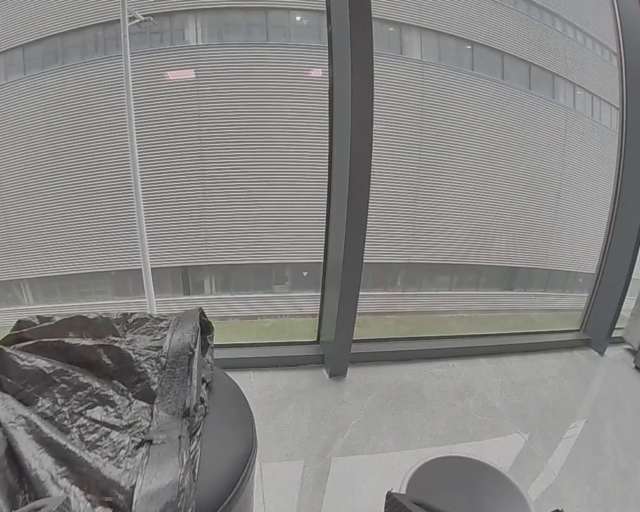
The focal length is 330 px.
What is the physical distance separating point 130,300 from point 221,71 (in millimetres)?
793

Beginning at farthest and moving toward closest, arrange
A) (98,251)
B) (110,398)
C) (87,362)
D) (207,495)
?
(98,251) > (87,362) > (110,398) > (207,495)

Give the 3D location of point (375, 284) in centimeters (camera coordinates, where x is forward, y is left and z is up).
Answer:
(121.4, -20.1, -9.7)

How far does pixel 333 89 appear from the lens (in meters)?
0.976

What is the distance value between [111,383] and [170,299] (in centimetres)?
86.9

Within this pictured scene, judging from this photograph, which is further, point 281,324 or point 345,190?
point 281,324

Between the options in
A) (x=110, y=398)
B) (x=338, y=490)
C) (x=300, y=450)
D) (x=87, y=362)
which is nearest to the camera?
(x=110, y=398)

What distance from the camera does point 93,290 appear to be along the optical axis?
94.7 cm

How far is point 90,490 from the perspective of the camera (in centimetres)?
13.2

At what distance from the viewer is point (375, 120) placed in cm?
106.8

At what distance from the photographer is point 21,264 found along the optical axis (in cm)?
84.5

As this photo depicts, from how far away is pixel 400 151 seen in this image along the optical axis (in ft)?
3.657

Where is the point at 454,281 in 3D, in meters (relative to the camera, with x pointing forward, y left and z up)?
(1.304, -0.527, -0.082)

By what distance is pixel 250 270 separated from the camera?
108.6 centimetres

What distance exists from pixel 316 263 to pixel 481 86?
870 mm

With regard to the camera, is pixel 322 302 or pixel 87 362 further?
pixel 322 302

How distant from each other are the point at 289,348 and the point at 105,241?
0.739m

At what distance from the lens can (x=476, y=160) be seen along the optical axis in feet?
3.933

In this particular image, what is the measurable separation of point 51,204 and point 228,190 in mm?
584

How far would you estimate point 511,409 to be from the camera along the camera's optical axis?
3.287ft

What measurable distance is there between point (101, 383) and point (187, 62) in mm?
960

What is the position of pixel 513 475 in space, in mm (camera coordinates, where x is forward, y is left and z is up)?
(719, -551, -525)

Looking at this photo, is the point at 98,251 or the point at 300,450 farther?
the point at 98,251
